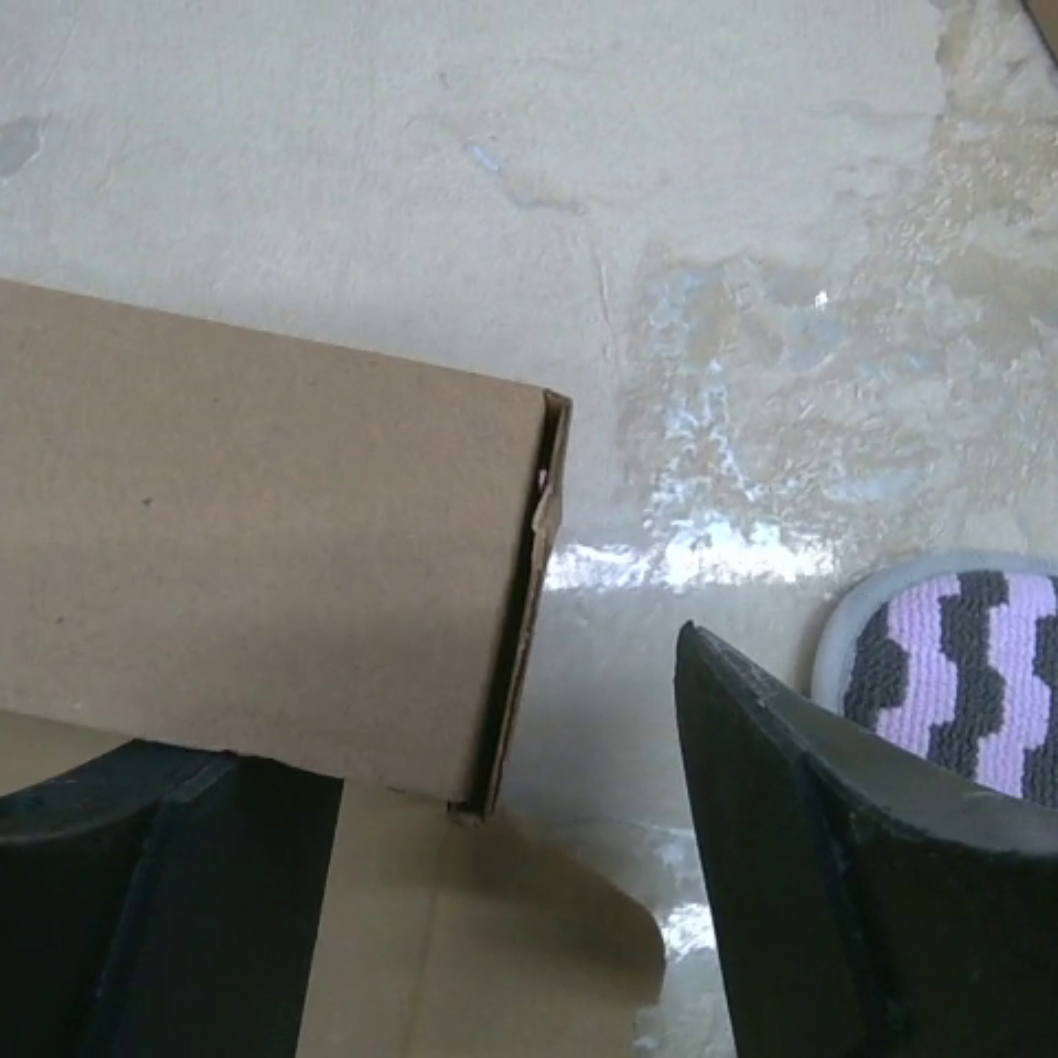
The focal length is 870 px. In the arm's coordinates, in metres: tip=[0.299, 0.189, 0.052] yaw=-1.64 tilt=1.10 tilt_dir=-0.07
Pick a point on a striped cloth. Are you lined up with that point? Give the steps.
Striped cloth: pixel (1028, 684)
Going straight down, the gripper lands at: (511, 646)
Gap right in the picture ≈ 0.104 m
Gap up in the picture ≈ -0.005 m
Picture right, in the arm's axes = (cos(yaw), sin(yaw)) = (cos(-1.64), sin(-1.64)) = (-0.069, -0.998)
Picture up, in the arm's axes = (-sin(yaw), cos(yaw)) = (0.998, -0.069)
Move = gap right · picture right + gap up · picture up = 0.104 · (-0.069, -0.998) + (-0.005) · (0.998, -0.069) = (-0.012, -0.103) m
New position = tip + move = (0.299, 0.189) + (-0.012, -0.103) = (0.287, 0.086) m
Distance to move = √((-0.012)² + (-0.103)²) = 0.104 m
Lined up (within 0.02 m)? 0.104 ≥ 0.02, so no
